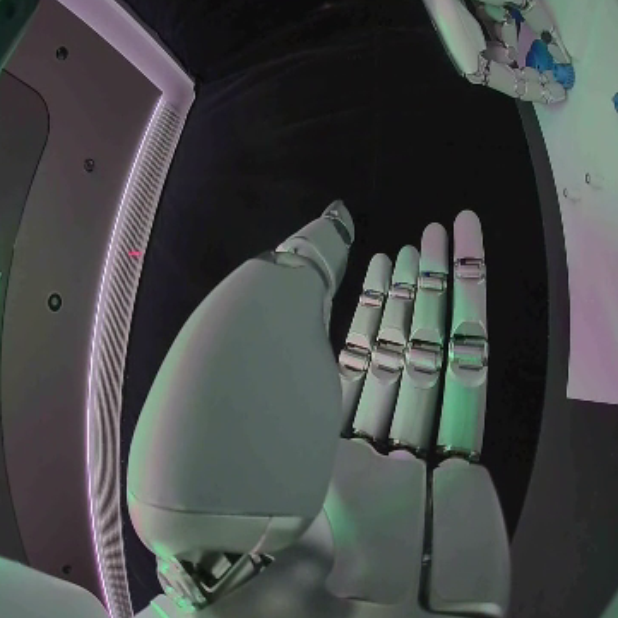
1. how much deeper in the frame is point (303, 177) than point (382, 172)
By about 11.3 cm.
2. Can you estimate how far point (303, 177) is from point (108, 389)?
Best guess: 142.2 cm.
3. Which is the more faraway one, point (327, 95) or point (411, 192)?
The more distant is point (327, 95).
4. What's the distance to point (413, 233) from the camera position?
About 63.5 cm from the camera.
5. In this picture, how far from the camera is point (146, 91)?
Somewhere near 108.7 cm.
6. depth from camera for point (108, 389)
I'd say 103.8 cm.
